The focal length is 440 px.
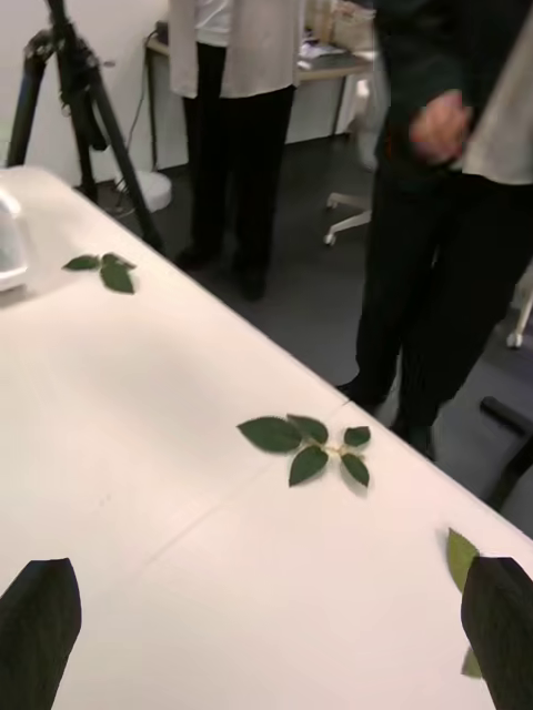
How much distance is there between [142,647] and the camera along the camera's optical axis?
13.93 inches

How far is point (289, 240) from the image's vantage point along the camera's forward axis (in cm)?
231.9

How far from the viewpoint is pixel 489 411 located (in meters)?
1.590

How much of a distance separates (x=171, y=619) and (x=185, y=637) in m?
0.019

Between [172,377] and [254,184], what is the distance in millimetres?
1290

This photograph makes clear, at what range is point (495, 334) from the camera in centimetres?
194.1

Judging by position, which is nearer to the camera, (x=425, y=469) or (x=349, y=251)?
(x=425, y=469)

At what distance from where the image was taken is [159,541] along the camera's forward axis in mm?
416

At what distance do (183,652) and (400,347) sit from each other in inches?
42.71

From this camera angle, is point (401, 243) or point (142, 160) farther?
point (142, 160)

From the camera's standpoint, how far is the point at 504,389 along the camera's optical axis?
1693 millimetres

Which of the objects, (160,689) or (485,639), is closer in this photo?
(485,639)

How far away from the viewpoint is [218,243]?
2.034 m

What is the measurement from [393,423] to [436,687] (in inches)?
45.10

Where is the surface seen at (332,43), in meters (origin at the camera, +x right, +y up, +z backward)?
(0.374, 1.636, -2.254)

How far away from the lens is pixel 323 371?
1.669m

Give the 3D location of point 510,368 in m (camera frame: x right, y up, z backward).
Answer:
(1.027, -0.051, -1.785)
